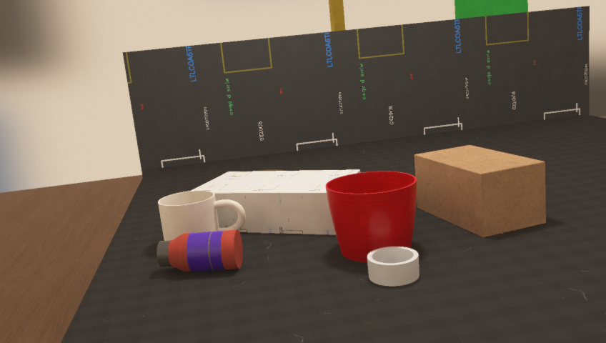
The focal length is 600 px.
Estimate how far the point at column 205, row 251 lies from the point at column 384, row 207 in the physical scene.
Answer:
20.3 centimeters
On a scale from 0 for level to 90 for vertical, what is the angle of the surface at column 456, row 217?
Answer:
90°
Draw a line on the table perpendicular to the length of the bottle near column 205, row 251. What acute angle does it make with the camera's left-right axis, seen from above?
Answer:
84°
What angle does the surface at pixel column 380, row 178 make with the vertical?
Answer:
3°
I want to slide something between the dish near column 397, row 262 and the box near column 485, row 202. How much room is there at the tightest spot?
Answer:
12.1 centimeters
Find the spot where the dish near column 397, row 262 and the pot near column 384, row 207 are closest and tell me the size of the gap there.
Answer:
1.2 centimeters
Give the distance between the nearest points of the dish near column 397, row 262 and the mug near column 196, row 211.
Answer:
20.0 centimeters
